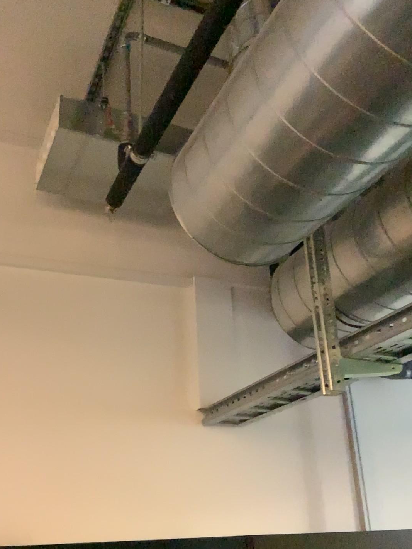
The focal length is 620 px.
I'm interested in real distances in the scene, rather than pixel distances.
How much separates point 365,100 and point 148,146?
0.83 m

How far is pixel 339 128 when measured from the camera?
113 centimetres

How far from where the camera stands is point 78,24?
7.13ft

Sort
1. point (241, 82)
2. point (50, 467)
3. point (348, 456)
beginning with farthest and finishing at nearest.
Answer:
1. point (348, 456)
2. point (50, 467)
3. point (241, 82)

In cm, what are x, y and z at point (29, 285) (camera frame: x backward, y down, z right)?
(-259, 5, -74)

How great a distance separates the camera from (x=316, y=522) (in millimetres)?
2680

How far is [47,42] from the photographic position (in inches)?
88.1

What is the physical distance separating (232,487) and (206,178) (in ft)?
5.32

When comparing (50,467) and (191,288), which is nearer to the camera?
(50,467)

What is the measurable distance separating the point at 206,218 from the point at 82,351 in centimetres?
129

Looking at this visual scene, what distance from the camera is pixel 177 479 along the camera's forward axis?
8.25ft

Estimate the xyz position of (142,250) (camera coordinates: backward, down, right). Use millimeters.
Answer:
(-2879, -111, -294)

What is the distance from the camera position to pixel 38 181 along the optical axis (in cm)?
251

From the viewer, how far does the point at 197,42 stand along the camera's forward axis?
56.0 inches

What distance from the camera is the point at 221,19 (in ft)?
4.32

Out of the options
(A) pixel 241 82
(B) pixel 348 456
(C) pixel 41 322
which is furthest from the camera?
(B) pixel 348 456

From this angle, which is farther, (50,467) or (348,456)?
(348,456)

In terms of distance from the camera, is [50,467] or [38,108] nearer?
[50,467]

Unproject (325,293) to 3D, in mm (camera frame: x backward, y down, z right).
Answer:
(-2053, 65, 395)

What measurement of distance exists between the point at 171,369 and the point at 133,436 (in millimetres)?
343

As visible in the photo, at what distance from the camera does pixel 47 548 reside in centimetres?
169

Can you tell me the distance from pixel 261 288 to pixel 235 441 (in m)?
0.77

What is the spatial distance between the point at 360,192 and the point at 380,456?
1.74m
